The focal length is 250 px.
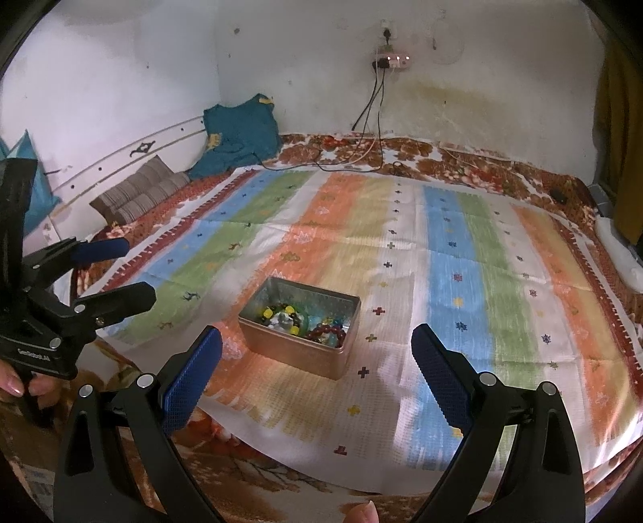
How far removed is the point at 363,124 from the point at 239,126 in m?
0.611

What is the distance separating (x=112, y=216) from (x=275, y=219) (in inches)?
24.79

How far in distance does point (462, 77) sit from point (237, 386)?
1269 millimetres

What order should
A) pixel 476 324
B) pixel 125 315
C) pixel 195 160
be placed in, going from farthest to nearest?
pixel 195 160 > pixel 476 324 > pixel 125 315

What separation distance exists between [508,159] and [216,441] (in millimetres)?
1334

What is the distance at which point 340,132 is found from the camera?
1.101 metres

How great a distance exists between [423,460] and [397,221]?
1.658ft

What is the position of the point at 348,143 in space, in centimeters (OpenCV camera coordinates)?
(13.0, -55.2, 105.3)

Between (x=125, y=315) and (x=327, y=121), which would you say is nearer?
(x=125, y=315)

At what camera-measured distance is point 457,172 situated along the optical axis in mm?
815

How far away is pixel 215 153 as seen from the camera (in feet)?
3.138

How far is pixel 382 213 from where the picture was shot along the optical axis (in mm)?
609

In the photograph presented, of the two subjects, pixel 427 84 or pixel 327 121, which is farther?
pixel 327 121

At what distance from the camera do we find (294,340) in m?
0.271

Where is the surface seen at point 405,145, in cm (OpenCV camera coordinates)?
(37.2, -51.3, 95.3)

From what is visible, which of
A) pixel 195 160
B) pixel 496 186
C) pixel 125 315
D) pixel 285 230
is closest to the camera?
pixel 125 315

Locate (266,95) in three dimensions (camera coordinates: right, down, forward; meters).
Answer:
(-0.293, -0.898, 1.091)

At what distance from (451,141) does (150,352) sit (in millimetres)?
1265

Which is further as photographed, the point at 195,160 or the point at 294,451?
the point at 195,160

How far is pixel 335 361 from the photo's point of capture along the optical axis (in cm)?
26.6

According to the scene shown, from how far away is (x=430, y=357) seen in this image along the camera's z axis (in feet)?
0.297

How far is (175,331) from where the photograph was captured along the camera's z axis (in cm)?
34.1

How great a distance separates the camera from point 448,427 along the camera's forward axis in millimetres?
217
